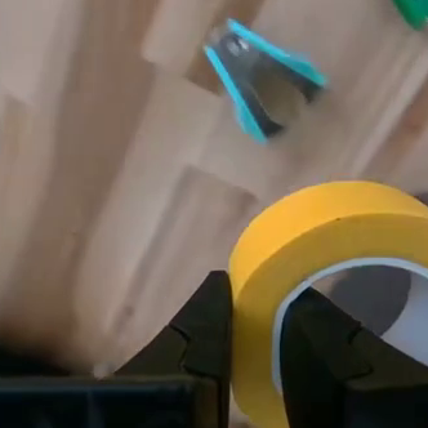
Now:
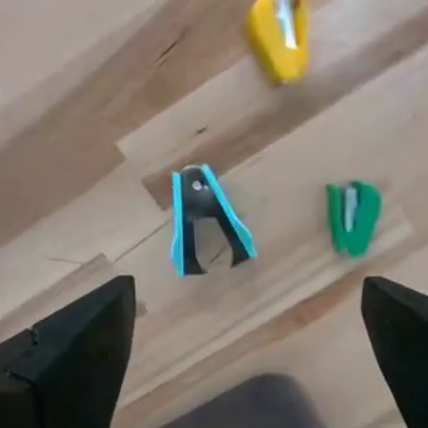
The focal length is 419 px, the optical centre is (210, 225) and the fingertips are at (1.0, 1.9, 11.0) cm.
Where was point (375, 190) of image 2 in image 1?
out of view
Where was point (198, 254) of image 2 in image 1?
[270, 114]
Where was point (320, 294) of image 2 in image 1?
[425, 88]
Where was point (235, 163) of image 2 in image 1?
[260, 1]
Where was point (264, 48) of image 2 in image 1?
out of view
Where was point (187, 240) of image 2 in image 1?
[253, 106]
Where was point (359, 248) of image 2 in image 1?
out of view
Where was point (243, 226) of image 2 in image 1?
[299, 60]
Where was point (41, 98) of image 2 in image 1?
[59, 55]
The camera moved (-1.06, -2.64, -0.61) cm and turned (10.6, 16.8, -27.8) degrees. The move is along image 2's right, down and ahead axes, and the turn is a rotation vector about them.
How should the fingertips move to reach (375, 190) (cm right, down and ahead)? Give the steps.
In image 1: out of view, so can't triangulate
Estimated depth ≈ 21.5 cm
Right of the camera = (x − centre x) × depth / focal length = (375 − 210) × 21.5 / 419 = 8.5 cm
Down from the camera = (y − centre y) × depth / focal length = (190 − 225) × 21.5 / 419 = -1.8 cm
Offset = (right, down, depth) − fingertips = (8.5, -1.8, 21.5) − (1.0, 1.9, 11.0) = (7.5, -3.7, 10.5) cm
Between the fingers? no
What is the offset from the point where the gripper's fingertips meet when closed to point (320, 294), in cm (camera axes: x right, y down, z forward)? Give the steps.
In image 1: (425, 88)
Lens distortion: small
Without the rotation = (425, 88) rotated by (-10.6, -16.8, 27.8) degrees = (303, 250)
Disparity in y = 250 − 294 = -44 px
Pixels from centre = 250 − 225 = 25 px
Depth = (focal length × move down − pixels from centre × move ahead) / disparity = (419 × (-2.64) − 25 × (-0.61)) / (-44) = (-1106.16 − (-15.25)) / (-44) = -1090.91 / (-44) = 24.8 cm
Right of the camera = (x − centre x) × depth / focal length = (320 − 210) × 24.8 / 419 = 6.5 cm
Down from the camera = (y − centre y) × depth / focal length = (294 − 225) × 24.8 / 419 = 4.1 cm
Offset = (right, down, depth) − fingertips = (6.5, 4.1, 24.8) − (1.0, 1.9, 11.0) = (5.5, 2.2, 13.8) cm
Between the fingers? no
